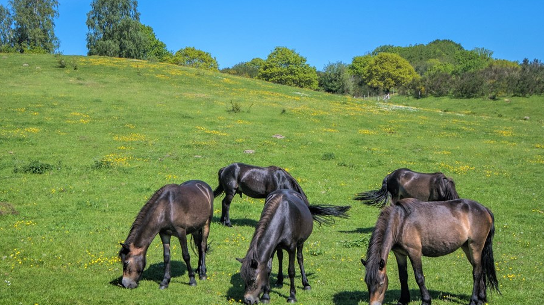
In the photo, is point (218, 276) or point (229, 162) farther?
point (229, 162)

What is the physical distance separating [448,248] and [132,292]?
21.8 feet

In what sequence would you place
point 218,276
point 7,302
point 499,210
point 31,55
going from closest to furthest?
point 7,302
point 218,276
point 499,210
point 31,55

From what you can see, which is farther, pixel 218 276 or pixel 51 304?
pixel 218 276

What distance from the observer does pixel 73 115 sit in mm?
33383

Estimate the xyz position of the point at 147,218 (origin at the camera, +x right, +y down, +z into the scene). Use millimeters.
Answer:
(-2699, 1434, 9443)

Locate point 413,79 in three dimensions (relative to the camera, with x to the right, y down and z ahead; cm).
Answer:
(2386, -1241, 7524)

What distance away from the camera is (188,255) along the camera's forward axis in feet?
32.7

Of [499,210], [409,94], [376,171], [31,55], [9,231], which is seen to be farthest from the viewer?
[409,94]

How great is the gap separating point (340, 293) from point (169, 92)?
129 feet

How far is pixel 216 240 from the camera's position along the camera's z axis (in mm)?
13602

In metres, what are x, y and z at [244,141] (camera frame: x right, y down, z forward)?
(-1.85, -0.72, 29.19)

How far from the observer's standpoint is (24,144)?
25629mm

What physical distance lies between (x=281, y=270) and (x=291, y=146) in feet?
62.0

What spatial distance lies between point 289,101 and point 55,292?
41.4m

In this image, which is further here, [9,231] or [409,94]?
[409,94]

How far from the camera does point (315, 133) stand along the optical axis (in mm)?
33446

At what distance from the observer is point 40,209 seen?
604 inches

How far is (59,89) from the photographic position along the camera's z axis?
138ft

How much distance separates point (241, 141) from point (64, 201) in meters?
14.4

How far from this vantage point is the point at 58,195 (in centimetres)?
1733

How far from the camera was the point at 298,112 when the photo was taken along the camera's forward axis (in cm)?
4183

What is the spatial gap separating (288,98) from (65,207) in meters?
37.5
